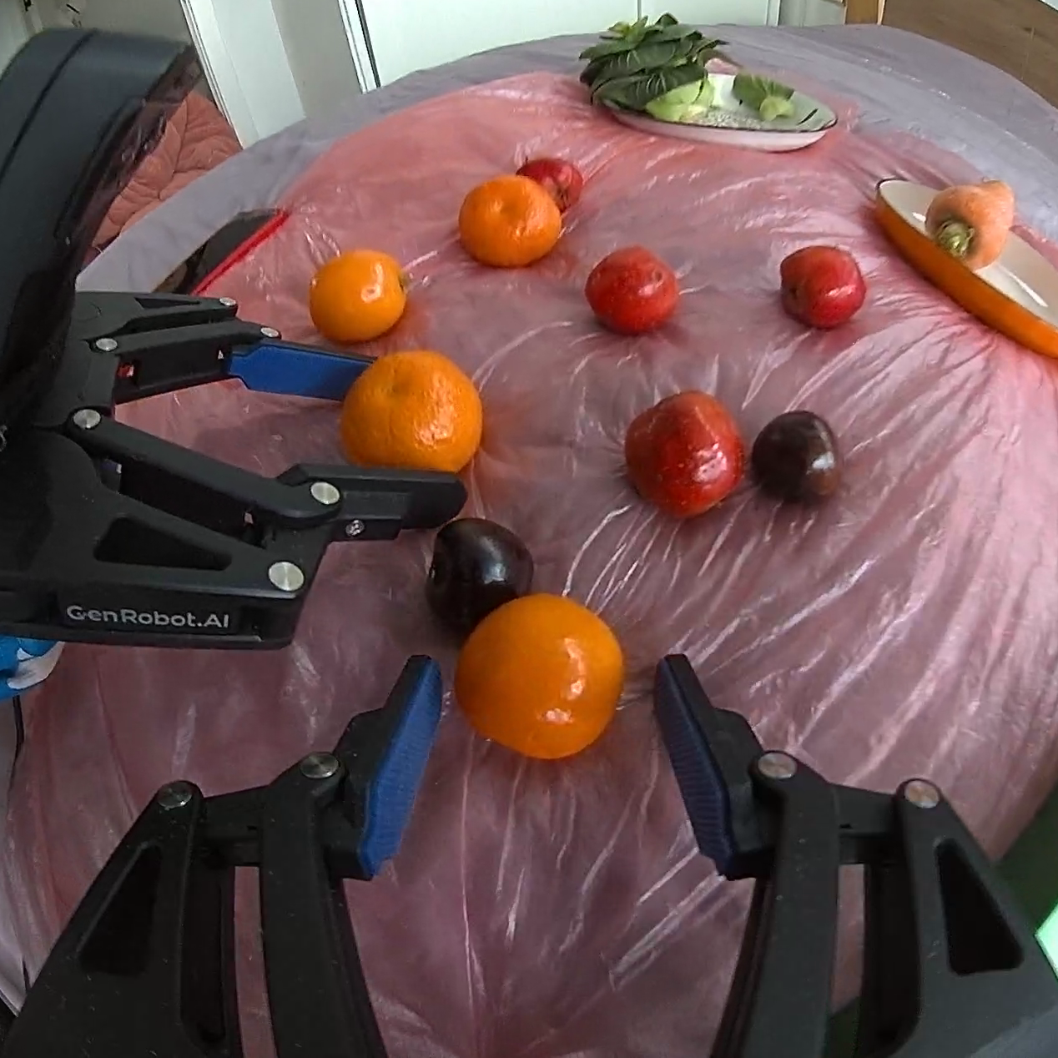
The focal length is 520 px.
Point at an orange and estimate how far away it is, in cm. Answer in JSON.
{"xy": [541, 664], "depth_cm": 10.4}
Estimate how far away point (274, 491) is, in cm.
10.1
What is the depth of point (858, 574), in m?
0.12
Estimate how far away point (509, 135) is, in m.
0.25
